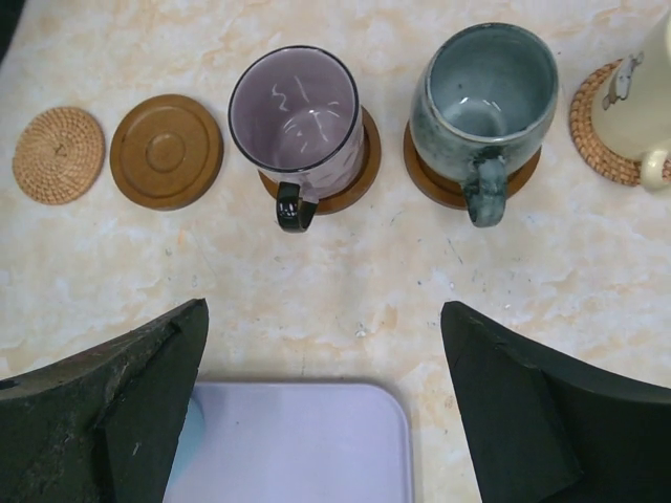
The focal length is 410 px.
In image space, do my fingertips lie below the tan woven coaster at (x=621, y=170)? yes
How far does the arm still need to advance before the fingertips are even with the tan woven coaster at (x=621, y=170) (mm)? about 175 mm
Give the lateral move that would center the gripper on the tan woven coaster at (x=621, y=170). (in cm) right 22.9 cm
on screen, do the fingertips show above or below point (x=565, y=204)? below
